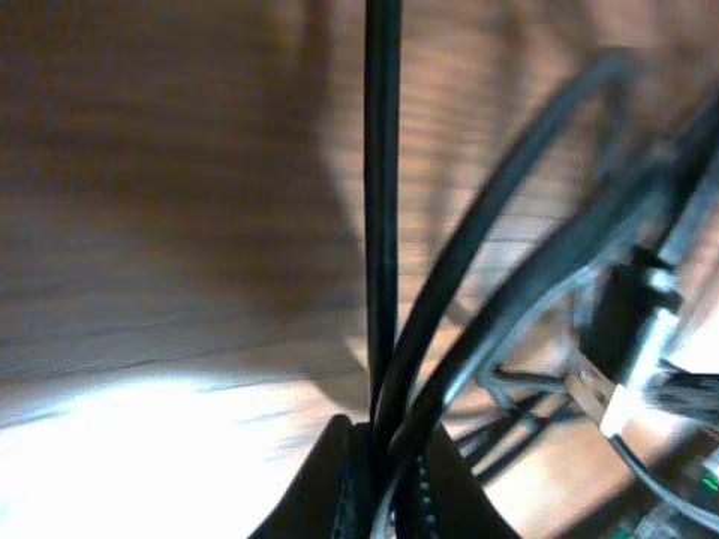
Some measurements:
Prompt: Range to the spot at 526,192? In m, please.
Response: 0.119 meters

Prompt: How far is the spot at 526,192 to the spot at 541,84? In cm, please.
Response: 2.6 centimeters

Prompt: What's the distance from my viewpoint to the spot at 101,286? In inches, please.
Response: 2.8 inches

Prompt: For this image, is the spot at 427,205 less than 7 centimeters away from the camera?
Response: no

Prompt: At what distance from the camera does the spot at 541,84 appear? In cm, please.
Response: 10.4 centimeters

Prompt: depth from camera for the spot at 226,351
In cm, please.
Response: 9.1 centimeters

